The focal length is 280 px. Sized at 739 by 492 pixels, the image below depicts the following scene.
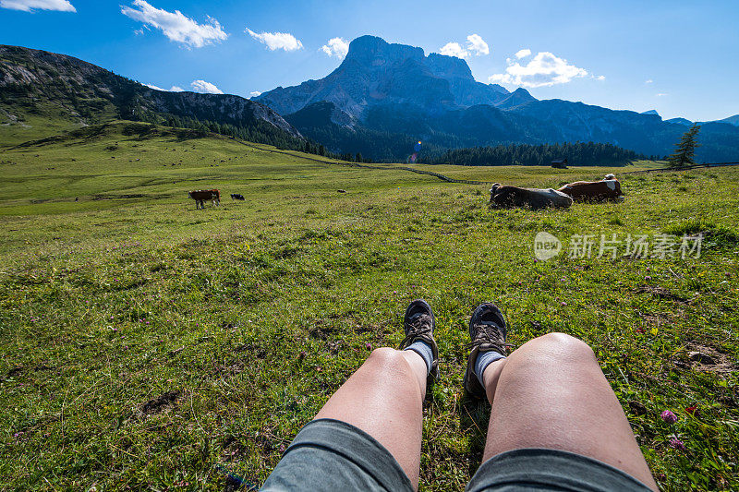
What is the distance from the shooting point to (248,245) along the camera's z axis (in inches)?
411

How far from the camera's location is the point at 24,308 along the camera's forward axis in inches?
266

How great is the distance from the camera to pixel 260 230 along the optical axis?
13.8 meters

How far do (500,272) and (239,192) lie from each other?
153 feet

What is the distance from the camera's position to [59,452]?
337 cm

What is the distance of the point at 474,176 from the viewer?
58469 millimetres

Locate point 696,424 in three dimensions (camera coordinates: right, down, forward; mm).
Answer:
(3392, 1852, 2916)

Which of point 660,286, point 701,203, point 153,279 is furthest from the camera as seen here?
point 701,203

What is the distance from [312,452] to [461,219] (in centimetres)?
1283

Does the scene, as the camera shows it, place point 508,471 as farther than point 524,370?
No

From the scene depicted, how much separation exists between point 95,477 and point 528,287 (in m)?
7.79

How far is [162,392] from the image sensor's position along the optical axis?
4.29 meters

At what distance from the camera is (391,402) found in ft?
9.30

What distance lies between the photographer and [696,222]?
756 cm

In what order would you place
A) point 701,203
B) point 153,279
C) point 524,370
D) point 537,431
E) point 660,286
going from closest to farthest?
point 537,431, point 524,370, point 660,286, point 153,279, point 701,203

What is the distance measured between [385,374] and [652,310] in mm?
5123

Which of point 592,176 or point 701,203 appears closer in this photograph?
point 701,203

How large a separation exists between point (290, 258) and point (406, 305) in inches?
184

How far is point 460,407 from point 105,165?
363ft

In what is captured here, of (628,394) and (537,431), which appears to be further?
(628,394)

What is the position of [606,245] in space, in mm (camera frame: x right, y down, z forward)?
(6753, -26, 8000)

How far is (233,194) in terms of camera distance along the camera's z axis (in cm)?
4019

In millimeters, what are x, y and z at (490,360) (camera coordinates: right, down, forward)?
(1647, 1565, 3836)
